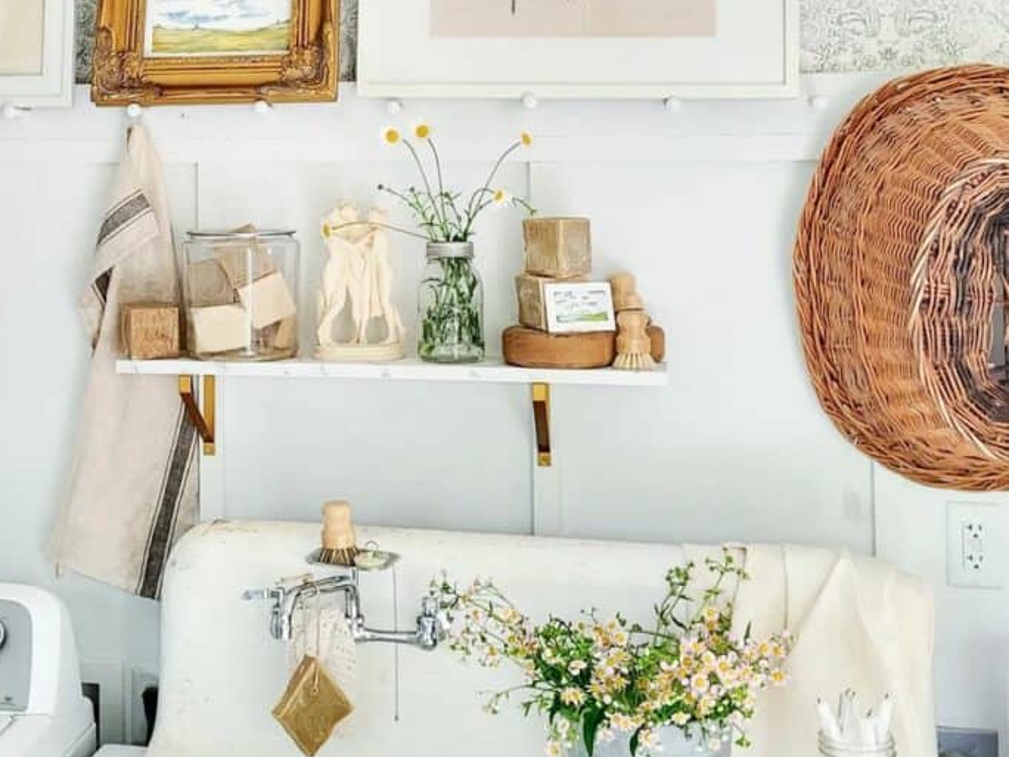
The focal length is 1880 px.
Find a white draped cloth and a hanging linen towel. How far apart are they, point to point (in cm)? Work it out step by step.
White draped cloth: pixel (826, 661), depth ≈ 217.1 cm
Hanging linen towel: pixel (127, 410), depth ≈ 248.1 cm
Gap across the image ≈ 89.4 cm
Depth gap = 248.1 - 217.1 = 31.0 cm
Straight-line distance = sqrt(gap across the image^2 + depth gap^2) = sqrt(89.4^2 + 31.0^2) = 94.6 cm
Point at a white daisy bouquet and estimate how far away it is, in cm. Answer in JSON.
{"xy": [627, 661], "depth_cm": 205.0}
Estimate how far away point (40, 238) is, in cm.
254.6
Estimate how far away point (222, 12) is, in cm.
248.0
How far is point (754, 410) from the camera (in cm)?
238.1
